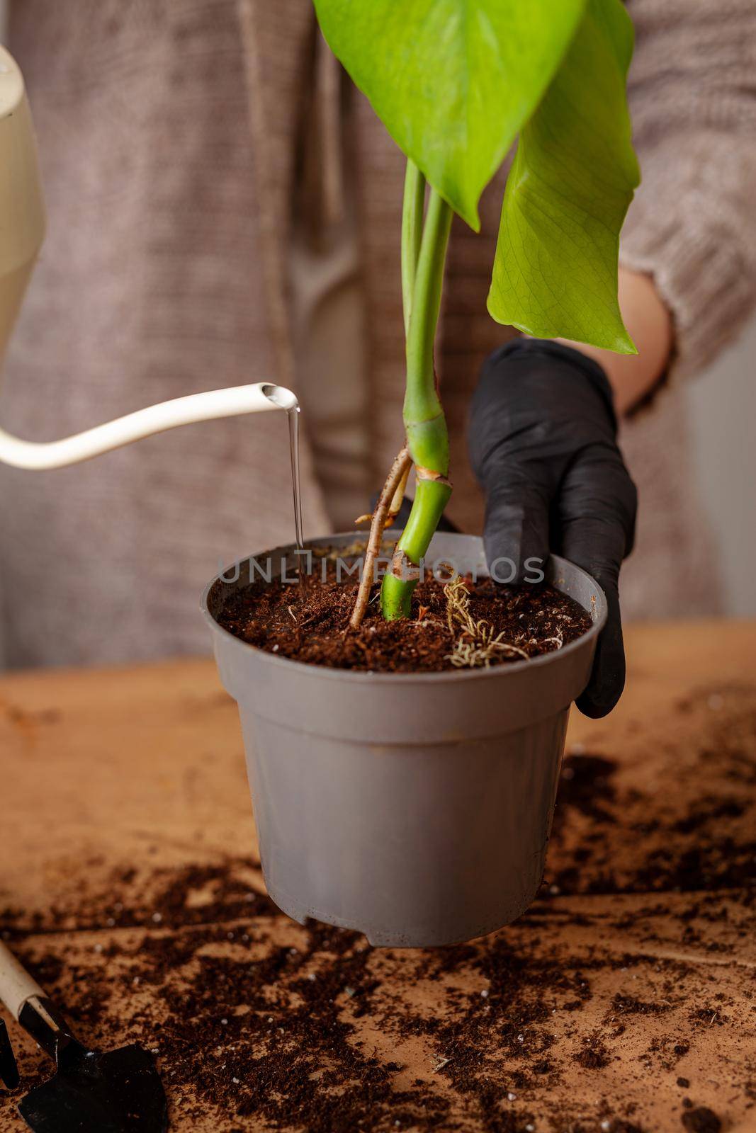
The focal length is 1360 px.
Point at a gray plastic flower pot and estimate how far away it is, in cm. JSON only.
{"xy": [406, 774], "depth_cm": 47.8}
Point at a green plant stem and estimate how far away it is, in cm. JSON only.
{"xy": [421, 413], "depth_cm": 49.8}
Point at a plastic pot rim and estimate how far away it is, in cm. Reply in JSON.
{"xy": [408, 678], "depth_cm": 45.3}
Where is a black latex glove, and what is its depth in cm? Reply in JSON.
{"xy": [557, 481], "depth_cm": 60.6}
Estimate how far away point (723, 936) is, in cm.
57.8
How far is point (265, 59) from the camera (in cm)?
77.6
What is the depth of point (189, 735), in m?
0.781
